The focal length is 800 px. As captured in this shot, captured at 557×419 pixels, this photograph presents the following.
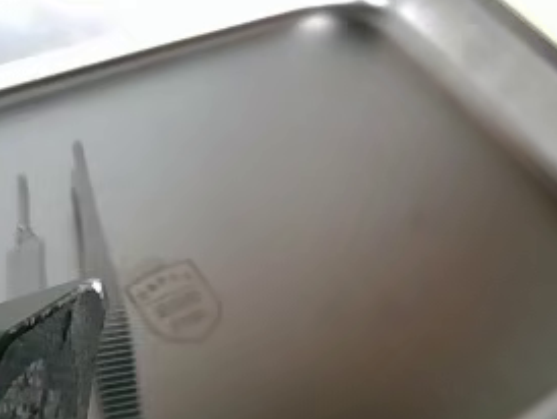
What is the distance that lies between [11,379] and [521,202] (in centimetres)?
22.0

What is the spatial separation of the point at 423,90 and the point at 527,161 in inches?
1.85

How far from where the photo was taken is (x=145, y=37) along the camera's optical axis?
28.5 cm

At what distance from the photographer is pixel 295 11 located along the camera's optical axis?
0.317 m

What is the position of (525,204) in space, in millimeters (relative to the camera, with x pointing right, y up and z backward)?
(83, 2, -266)

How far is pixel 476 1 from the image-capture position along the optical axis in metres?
0.296

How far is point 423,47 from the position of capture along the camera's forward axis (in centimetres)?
30.8

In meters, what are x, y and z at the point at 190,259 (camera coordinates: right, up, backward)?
(-0.024, -0.013, -0.219)

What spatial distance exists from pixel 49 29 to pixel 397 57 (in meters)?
0.128

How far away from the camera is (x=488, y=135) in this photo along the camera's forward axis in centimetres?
28.6

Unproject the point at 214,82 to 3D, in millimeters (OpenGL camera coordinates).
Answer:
(-22, 43, -275)

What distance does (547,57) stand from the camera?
27.8 cm

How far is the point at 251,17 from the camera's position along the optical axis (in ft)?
1.017

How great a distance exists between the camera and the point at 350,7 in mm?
321

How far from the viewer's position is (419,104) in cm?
29.2

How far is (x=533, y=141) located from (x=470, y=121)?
24 mm
